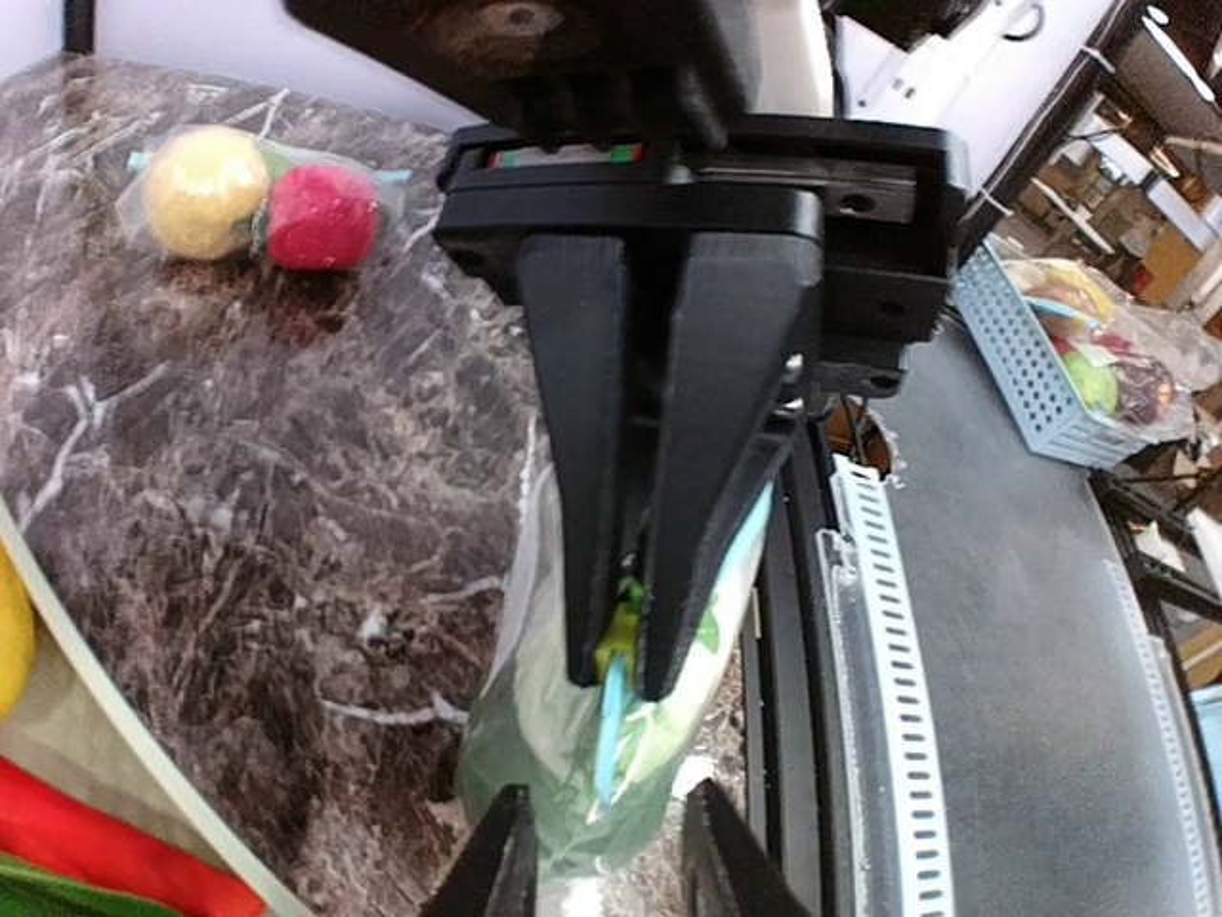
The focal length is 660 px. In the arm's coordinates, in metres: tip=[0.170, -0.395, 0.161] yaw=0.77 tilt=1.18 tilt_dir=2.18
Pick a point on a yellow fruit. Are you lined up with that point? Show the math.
Yellow fruit: at (205, 182)
Going straight down, the gripper lands at: (567, 829)
Error right in the picture ≈ -0.192 m
Error up in the picture ≈ 0.277 m
Picture right, in the arm's axes = (cos(yaw), sin(yaw)) = (cos(0.77), sin(0.77)) = (0.718, 0.696)
Picture up, in the arm's axes = (-sin(yaw), cos(yaw)) = (-0.696, 0.718)
Move = error right × picture right + error up × picture up = -0.192 × (0.718, 0.696) + 0.277 × (-0.696, 0.718) = (-0.331, 0.065) m
New position = tip + move = (0.170, -0.395) + (-0.331, 0.065) = (-0.161, -0.330) m
Distance to move = √((-0.331)² + 0.065²) = 0.337 m
Lined up (within 0.02 m)? 0.337 ≥ 0.02, so no
